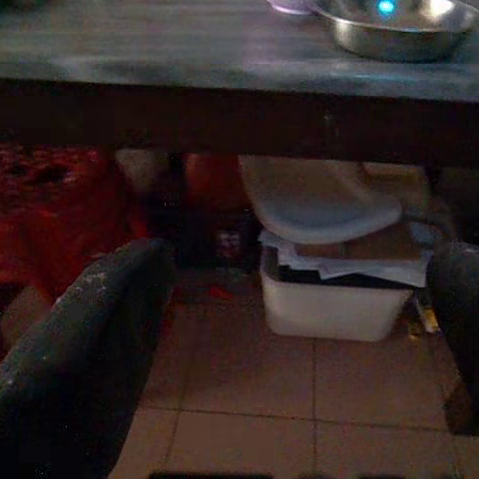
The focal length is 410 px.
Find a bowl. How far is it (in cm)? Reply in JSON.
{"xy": [410, 39], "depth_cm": 30.3}
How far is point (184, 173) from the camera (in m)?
0.917
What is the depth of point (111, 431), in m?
0.067
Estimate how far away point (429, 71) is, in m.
0.309
